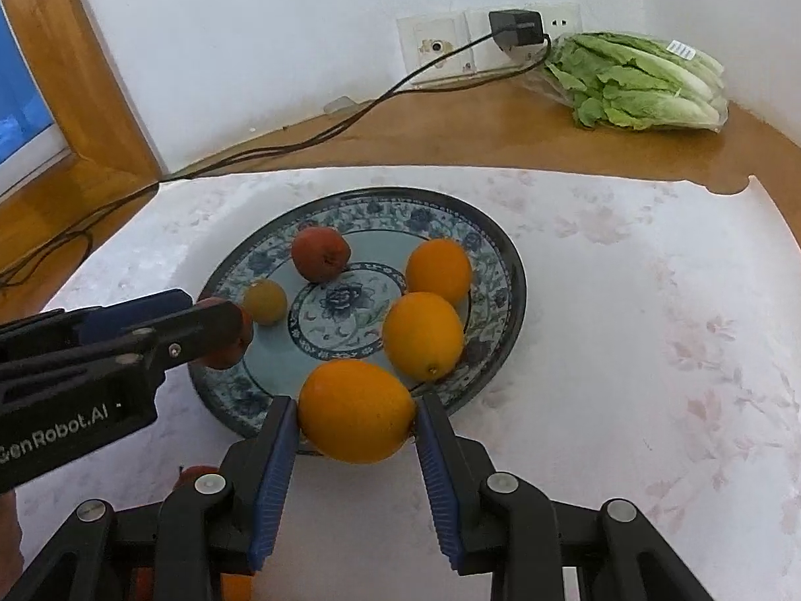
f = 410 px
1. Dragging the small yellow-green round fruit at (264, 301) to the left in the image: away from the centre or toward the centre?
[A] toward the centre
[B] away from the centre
B
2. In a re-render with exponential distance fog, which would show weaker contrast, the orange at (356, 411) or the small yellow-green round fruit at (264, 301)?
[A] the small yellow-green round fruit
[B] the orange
A
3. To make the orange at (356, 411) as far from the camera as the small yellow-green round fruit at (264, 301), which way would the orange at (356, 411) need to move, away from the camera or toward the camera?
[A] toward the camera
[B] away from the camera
B
